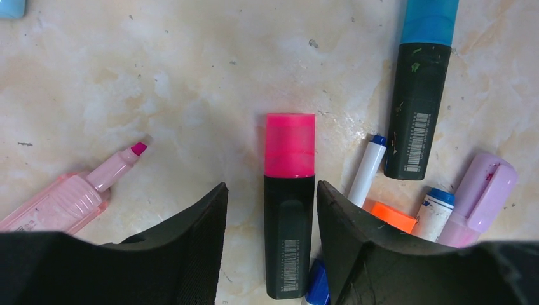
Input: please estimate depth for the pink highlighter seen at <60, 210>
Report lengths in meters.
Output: 0.132
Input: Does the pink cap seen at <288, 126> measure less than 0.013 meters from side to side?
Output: no
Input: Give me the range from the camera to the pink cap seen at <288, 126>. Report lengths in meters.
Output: 0.136
